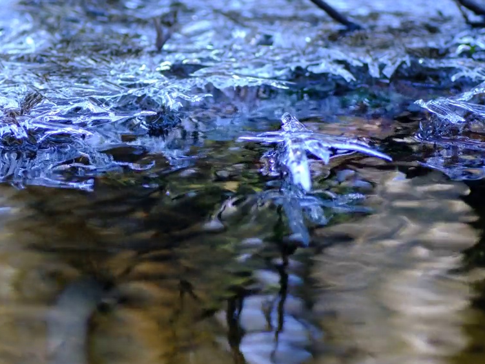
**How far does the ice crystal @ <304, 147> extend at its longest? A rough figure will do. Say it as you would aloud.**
six centimetres

